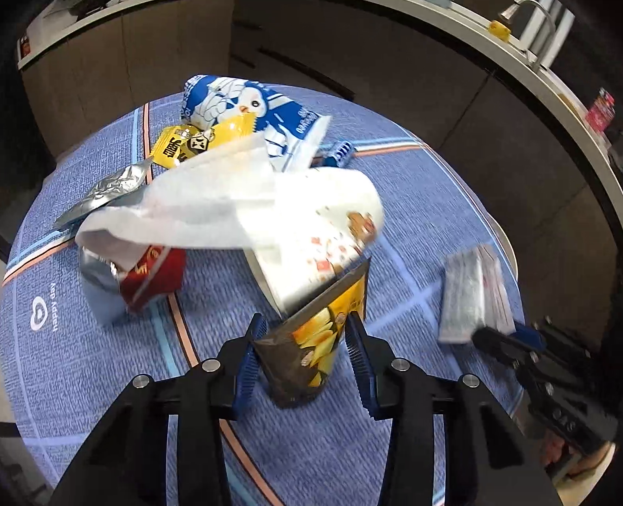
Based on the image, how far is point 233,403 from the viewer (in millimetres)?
60

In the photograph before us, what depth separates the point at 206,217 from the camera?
11.3cm

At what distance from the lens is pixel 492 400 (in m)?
0.050

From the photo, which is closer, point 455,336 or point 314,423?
point 314,423

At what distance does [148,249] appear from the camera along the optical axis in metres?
0.092

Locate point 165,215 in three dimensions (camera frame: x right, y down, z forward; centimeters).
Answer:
(-7.4, -2.0, 10.7)

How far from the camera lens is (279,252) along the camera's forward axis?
0.389 ft

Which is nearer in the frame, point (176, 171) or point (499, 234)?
point (176, 171)

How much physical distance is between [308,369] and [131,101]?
1.622 m

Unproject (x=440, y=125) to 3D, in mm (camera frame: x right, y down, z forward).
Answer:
(349, -349, 525)

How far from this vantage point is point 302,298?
0.119 m

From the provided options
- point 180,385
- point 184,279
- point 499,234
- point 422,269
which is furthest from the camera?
point 499,234

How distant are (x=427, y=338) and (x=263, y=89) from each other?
22.6 cm

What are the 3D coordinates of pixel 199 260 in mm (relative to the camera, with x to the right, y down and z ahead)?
(-72, 4, 145)

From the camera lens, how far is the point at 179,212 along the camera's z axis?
0.363 feet

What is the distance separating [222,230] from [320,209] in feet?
0.175

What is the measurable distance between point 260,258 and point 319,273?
0.030 m

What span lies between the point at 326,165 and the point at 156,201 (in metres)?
0.139

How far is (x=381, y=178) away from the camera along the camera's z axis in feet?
0.728

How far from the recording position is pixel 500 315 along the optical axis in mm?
132

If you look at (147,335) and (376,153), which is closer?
(147,335)

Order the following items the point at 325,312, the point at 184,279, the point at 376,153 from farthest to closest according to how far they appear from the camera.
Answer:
the point at 376,153, the point at 184,279, the point at 325,312

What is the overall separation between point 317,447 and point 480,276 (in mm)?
156
